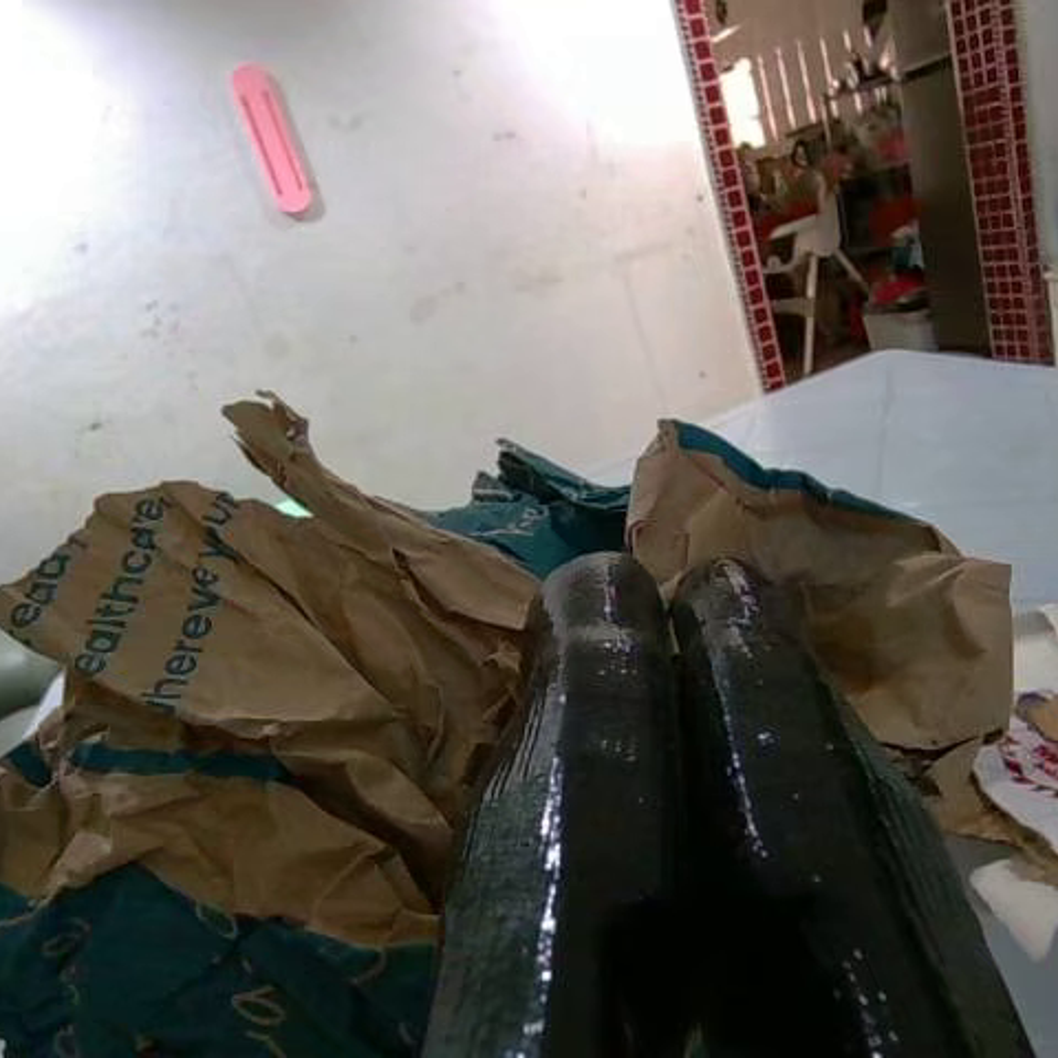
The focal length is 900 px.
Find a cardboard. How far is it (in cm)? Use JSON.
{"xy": [907, 616], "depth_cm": 12.2}
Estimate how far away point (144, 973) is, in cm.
8.3
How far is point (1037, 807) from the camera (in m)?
0.249
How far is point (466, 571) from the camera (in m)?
0.111
